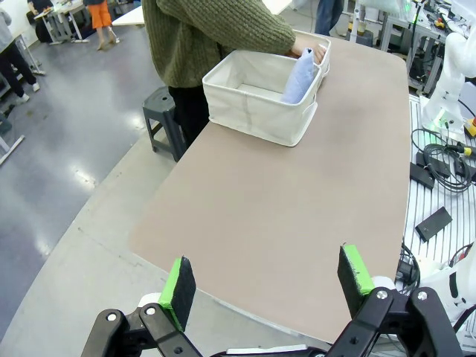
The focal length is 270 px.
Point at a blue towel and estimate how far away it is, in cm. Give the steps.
Location: (302, 75)
Endpoints: (291, 72), (312, 83)
Apparent size = √((312 - 291)² + (83 - 72)²) = 24 px
True size ≈ 6.2 cm
Depth = focal length × true size / apparent size = 270 × 6.2 / 24 = 69.8 cm
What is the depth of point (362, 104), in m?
0.795
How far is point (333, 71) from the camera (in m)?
0.914
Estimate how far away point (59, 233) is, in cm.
159.4
